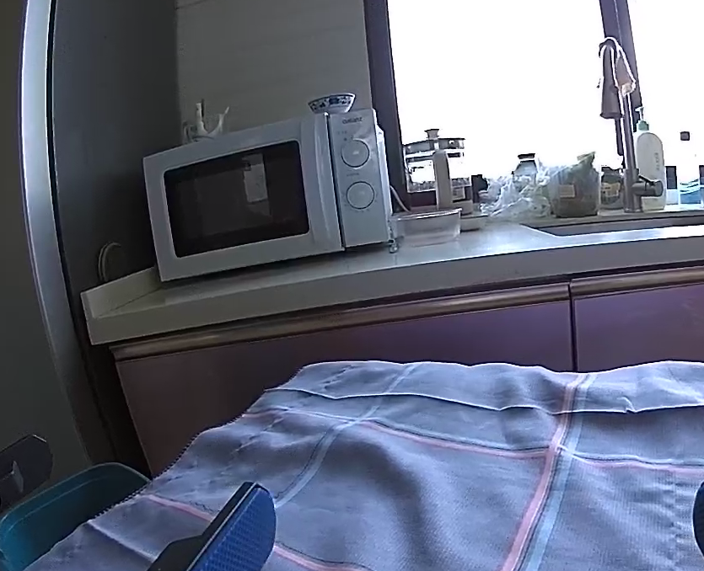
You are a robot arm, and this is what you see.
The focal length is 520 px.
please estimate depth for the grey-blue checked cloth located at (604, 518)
Depth: 9.2 inches.
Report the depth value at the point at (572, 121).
The point at (572, 121) sits about 50.2 inches away.
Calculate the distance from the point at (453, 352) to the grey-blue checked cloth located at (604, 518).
My estimate is 18.8 inches.
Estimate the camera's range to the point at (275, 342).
The point at (275, 342) sits about 29.0 inches away.
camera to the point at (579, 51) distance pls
Roughly 48.8 inches from the viewpoint.
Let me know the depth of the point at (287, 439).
15.6 inches from the camera.
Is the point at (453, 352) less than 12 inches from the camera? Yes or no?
no
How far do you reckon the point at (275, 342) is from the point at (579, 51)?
I'd say 45.1 inches.
